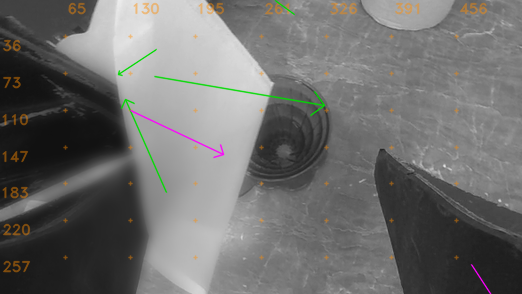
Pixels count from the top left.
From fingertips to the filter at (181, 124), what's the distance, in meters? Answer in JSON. {"estimate_m": 0.035}
